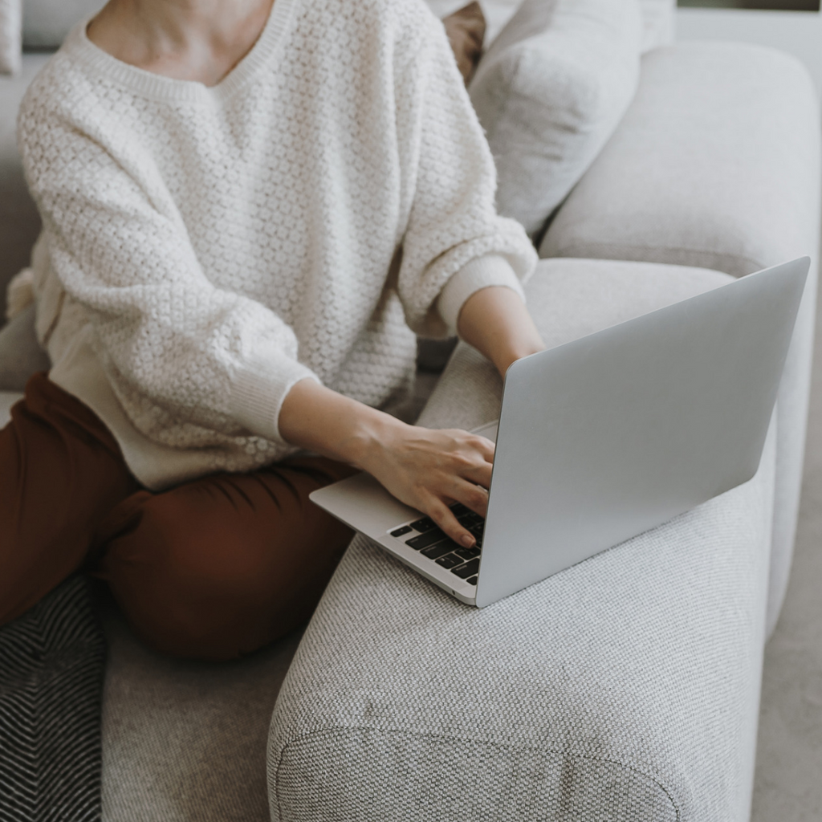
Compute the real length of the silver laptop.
13.0 inches
